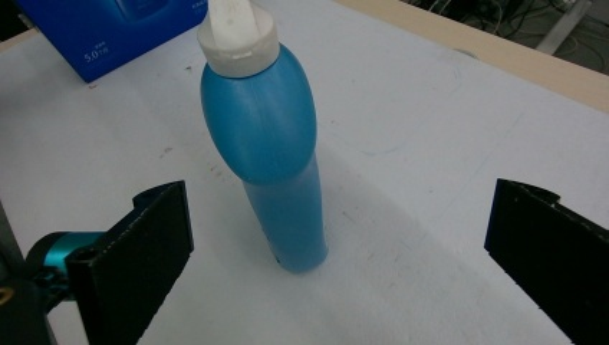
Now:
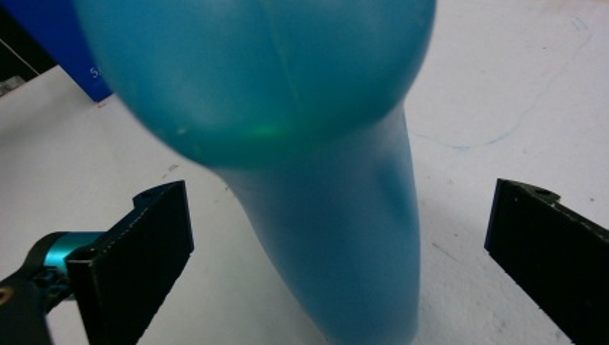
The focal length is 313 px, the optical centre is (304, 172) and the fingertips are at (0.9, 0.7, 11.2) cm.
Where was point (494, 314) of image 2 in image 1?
[368, 251]
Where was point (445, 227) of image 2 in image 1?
[352, 203]
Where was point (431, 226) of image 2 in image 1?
[344, 202]
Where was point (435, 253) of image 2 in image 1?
[343, 218]
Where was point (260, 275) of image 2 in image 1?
[240, 227]
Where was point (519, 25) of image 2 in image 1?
[423, 67]
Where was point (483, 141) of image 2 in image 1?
[383, 151]
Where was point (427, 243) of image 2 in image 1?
[339, 212]
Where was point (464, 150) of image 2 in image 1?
[371, 155]
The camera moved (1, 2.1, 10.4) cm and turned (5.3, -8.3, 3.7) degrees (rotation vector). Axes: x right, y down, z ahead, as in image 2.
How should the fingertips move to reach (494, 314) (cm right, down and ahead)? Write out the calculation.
In image 1: (368, 251)
Lens distortion: small
With the camera's turn undone = (368, 251) rotated by (-5.3, 8.3, -3.7) degrees = (426, 281)
Shift in x = 426 - 494 = -68 px
Pixels from centre = 426 - 304 = 122 px
Depth = (focal length × move right - pixels from centre × move ahead) / shift = (313 × 1 - 122 × 10.4) / (-68) = (313 - 1268.8) / (-68) = -955.8 / (-68) = 14.1 cm
Right of the camera ≈ 8.7 cm
Down from the camera ≈ 6.5 cm
From the fingertips = (right, down, depth) - fingertips = (8.7, 6.5, 14.1) - (0.9, 0.7, 11.2) = (7.8, 5.8, 2.9) cm
Between the fingers? no
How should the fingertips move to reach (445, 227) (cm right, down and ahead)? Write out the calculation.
In image 1: (352, 203)
Lens distortion: small
With the camera's turn undone = (352, 203) rotated by (-5.3, 8.3, -3.7) degrees = (404, 229)
Shift in x = 404 - 445 = -41 px
Pixels from centre = 404 - 304 = 100 px
Depth = (focal length × move right - pixels from centre × move ahead) / shift = (313 × 1 - 100 × 10.4) / (-41) = (313 - 1040) / (-41) = -727 / (-41) = 17.7 cm
Right of the camera ≈ 8.1 cm
Down from the camera ≈ 3.2 cm
From the fingertips = (right, down, depth) - fingertips = (8.1, 3.2, 17.7) - (0.9, 0.7, 11.2) = (7.2, 2.5, 6.5) cm
Between the fingers? no
